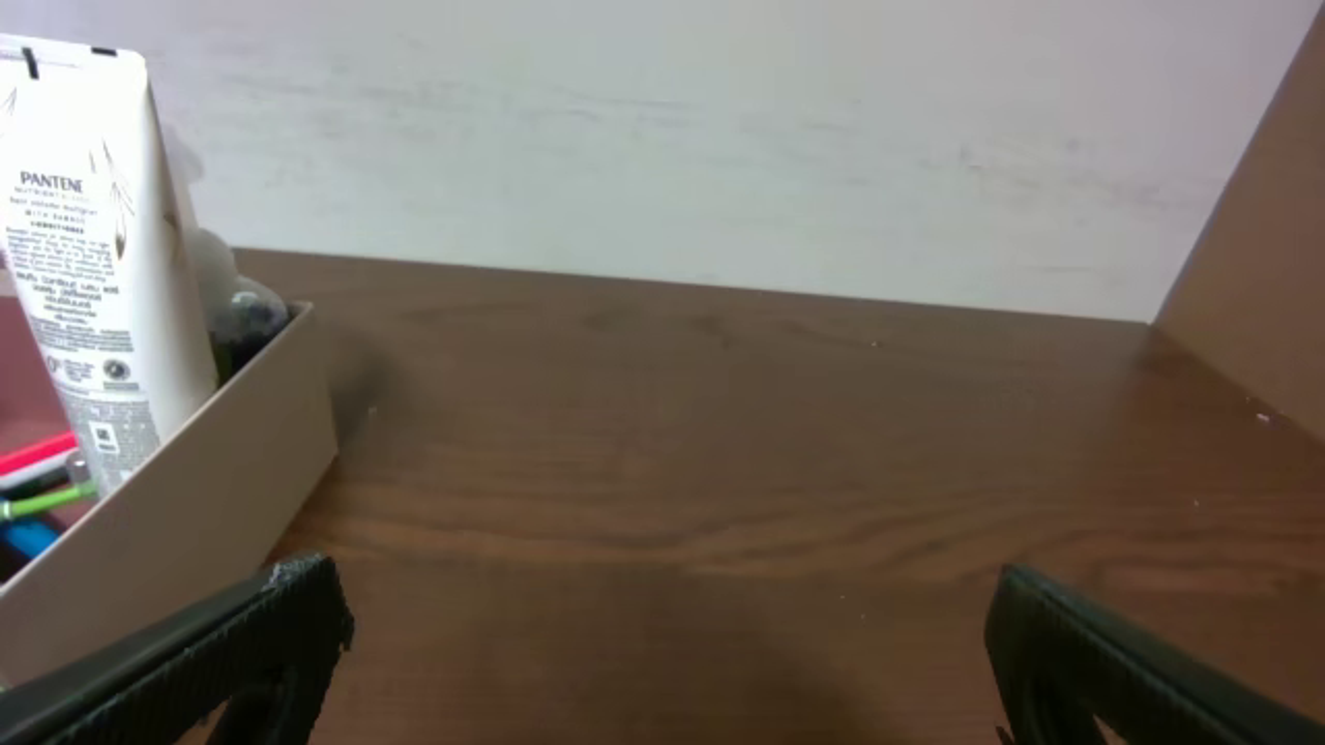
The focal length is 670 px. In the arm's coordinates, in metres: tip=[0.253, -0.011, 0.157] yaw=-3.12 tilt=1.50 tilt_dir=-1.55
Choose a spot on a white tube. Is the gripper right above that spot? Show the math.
White tube: pixel (94, 251)
Where the gripper would land: below the picture
Offset right in the picture ≈ -0.183 m
Offset up in the picture ≈ 0.138 m
Picture right, in the arm's axes = (cos(yaw), sin(yaw)) = (cos(-3.12), sin(-3.12)) = (-1.000, -0.022)
Picture up, in the arm's axes = (-sin(yaw), cos(yaw)) = (0.022, -1.000)
Move = offset right × picture right + offset up × picture up = -0.183 × (-1.000, -0.022) + 0.138 × (0.022, -1.000) = (0.186, -0.134) m
Goal = tip + move = (0.253, -0.011) + (0.186, -0.134) = (0.439, -0.145) m
Distance to move = √(0.186² + (-0.134)²) = 0.229 m
Lined up (within 0.02 m)? 0.229 ≥ 0.02, so no
